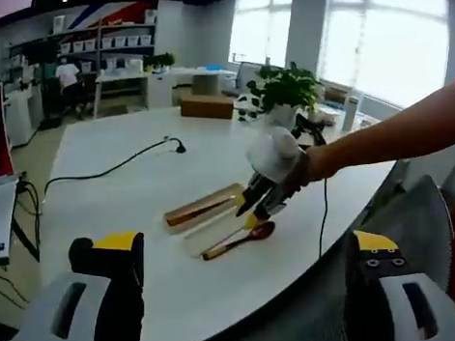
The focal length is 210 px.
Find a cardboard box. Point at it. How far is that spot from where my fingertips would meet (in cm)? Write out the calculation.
Where the fingertips would meet: pixel (249, 220), depth ≈ 12.4 cm
Cardboard box: pixel (194, 105), depth ≈ 110.4 cm
Ahead = object depth - fingertip depth = 110.4 - 12.4 = 98.0 cm
Right of the fingertips ≈ -32.7 cm
Down from the fingertips ≈ -25.0 cm
Distance = √(ahead² + right² + down²) = √(98.0² + (-32.7)² + (-25.0)²) = 106.3 cm
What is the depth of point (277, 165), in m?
0.292
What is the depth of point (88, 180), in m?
0.487
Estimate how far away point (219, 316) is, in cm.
24.6
